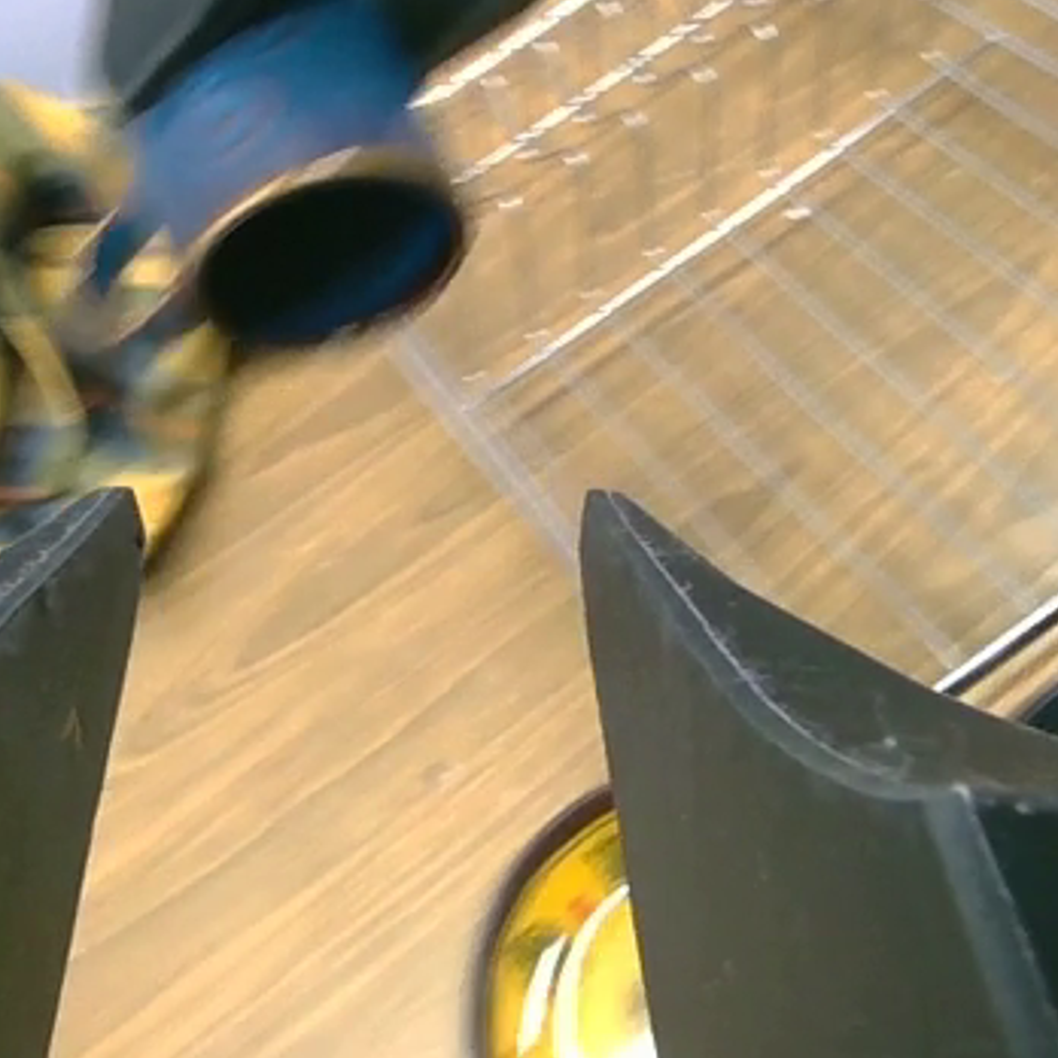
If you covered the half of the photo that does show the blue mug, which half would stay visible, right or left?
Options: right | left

right

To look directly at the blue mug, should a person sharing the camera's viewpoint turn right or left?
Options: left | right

left

